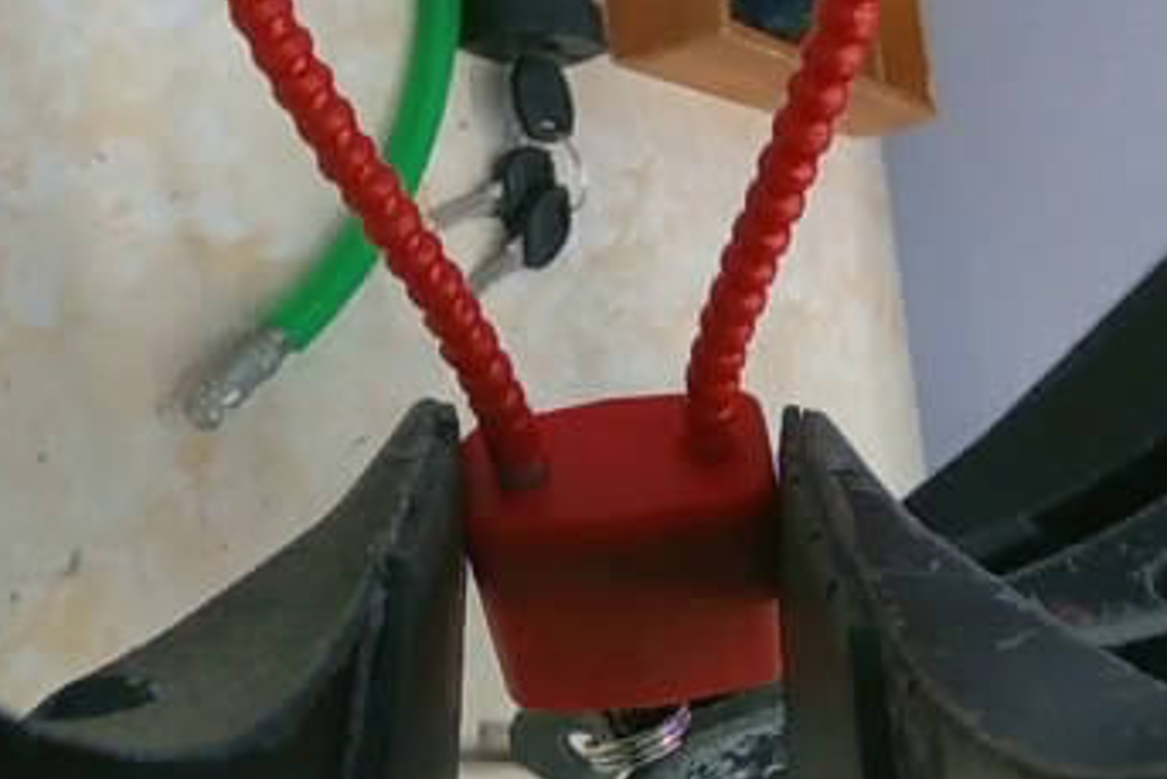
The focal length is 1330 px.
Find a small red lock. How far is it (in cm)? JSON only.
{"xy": [627, 569], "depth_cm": 13.5}
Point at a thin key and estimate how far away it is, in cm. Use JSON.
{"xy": [546, 103], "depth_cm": 42.9}
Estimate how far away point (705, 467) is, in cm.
13.7
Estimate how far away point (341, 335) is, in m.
0.36
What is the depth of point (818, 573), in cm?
10.6
